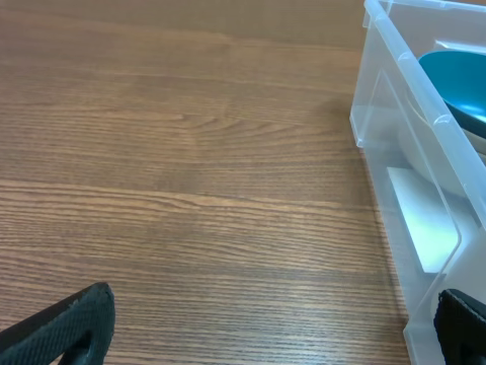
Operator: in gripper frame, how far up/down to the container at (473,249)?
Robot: down 22 millimeters
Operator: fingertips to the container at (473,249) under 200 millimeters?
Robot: yes
